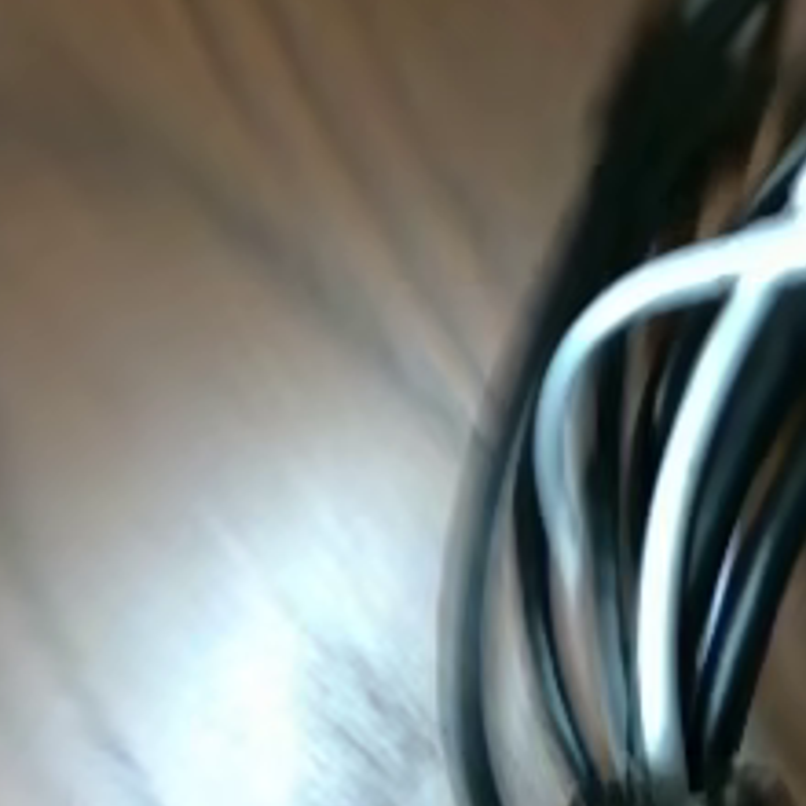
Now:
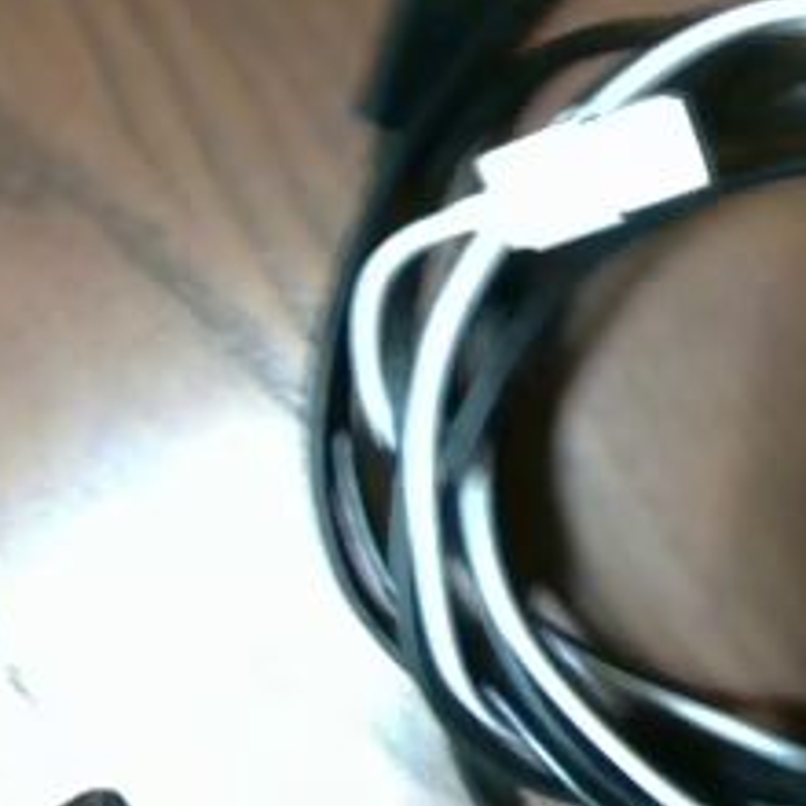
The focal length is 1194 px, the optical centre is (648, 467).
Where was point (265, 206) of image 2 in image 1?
[391, 177]
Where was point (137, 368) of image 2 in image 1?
[244, 375]
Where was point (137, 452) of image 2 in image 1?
[245, 475]
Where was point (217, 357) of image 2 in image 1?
[337, 359]
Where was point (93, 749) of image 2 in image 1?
out of view
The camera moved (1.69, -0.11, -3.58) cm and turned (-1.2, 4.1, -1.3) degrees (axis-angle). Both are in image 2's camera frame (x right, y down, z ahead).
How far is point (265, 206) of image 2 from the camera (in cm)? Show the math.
In image 1: (391, 177)
Lens distortion: small
With the camera's turn undone = (391, 177) rotated by (1.2, -4.1, 1.3) degrees = (306, 138)
Shift in y = 138 − 206 = -68 px
Pixels from centre = 138 − 467 = -329 px
Depth = (focal length × move down − pixels from centre × move ahead) ÷ shift = (1194 × (-0.11) − (-329) × (-3.58)) ÷ (-68) = (-131.34 − 1177.82) ÷ (-68) = -1309.16 ÷ (-68) = 19.3 cm
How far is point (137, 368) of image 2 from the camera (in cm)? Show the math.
In image 1: (244, 375)
Lens distortion: small
With the camera's turn undone = (244, 375) rotated by (1.2, -4.1, 1.3) degrees = (148, 337)
Shift in y = 337 − 368 = -31 px
Pixels from centre = 337 − 467 = -130 px
Depth = (focal length × move down − pixels from centre × move ahead) ÷ shift = (1194 × (-0.11) − (-130) × (-3.58)) ÷ (-31) = (-131.34 − 465.4) ÷ (-31) = -596.74 ÷ (-31) = 19.2 cm
